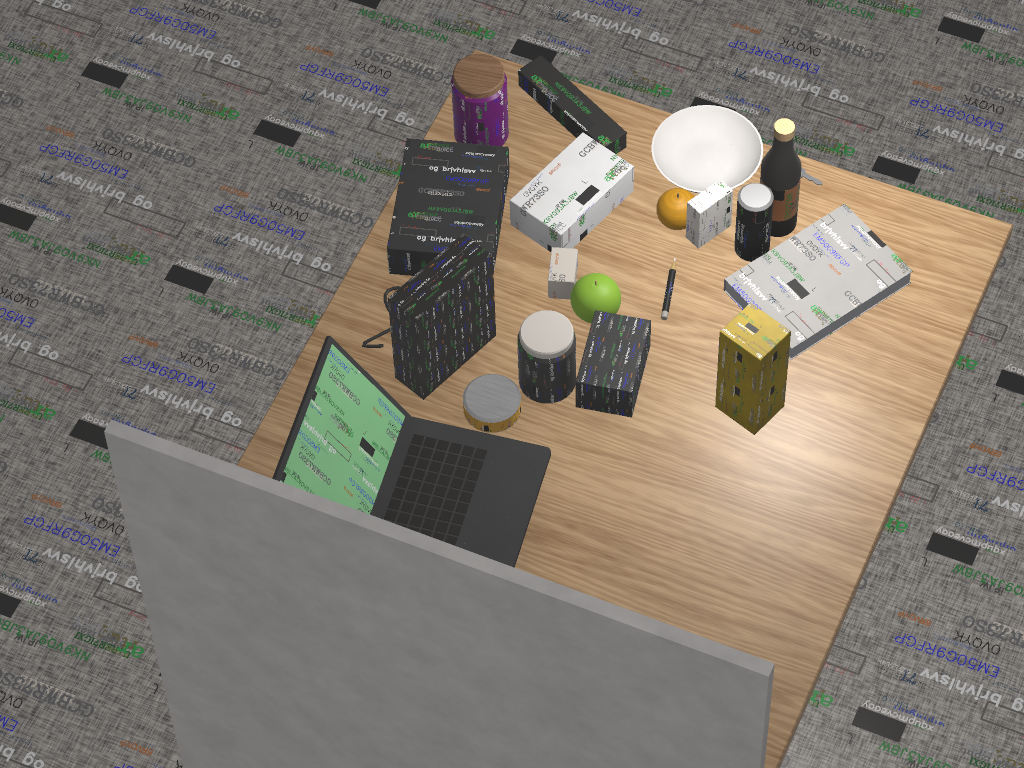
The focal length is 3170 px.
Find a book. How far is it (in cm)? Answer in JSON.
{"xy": [820, 278], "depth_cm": 472.1}
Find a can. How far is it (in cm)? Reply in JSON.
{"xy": [492, 403], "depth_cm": 460.4}
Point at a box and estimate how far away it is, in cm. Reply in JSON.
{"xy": [442, 316], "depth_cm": 453.7}
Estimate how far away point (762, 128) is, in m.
5.908
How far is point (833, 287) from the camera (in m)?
4.712
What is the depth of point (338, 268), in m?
5.749
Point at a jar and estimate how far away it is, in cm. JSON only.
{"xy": [480, 101], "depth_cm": 479.3}
